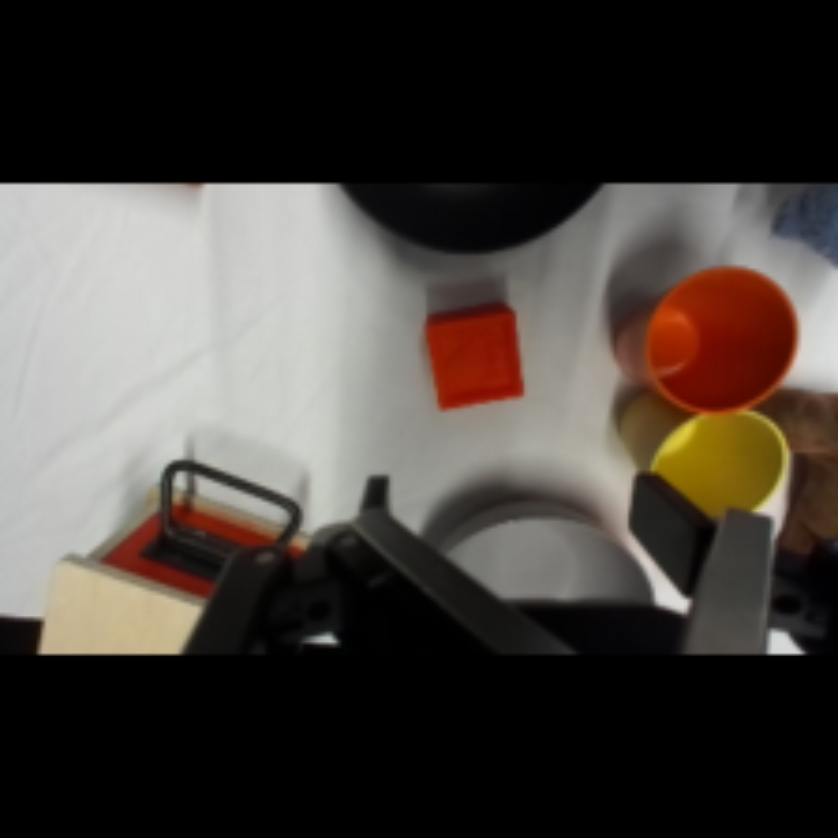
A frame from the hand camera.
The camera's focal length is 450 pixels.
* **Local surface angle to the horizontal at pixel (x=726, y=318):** 81 degrees
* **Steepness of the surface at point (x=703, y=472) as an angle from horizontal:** 74 degrees
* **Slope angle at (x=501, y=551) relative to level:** 4 degrees
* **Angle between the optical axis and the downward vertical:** 19 degrees
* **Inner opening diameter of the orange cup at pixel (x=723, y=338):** 7.7 cm
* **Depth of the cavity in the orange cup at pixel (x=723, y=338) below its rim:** 8.2 cm
